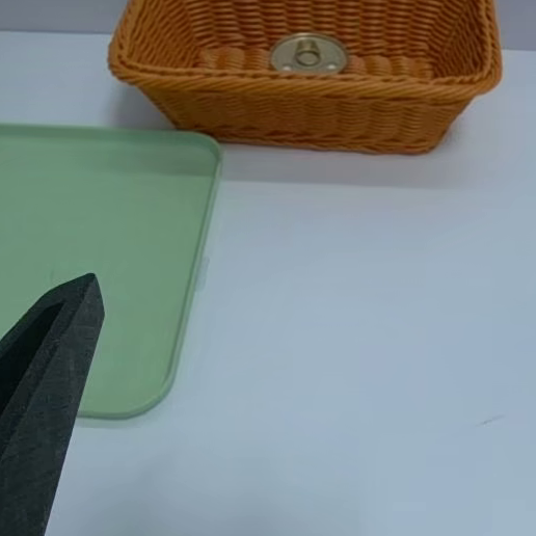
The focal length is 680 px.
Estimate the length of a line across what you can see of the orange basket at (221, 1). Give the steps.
True size ~ 29.1 cm
Edge pixels: (111, 44), (500, 57)
Size in the image = sqrt((500 - 111)**2 + (57 - 44)**2) = 389 px
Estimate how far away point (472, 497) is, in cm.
38.7
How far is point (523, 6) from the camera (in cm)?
62.0
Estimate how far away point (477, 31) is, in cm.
52.9
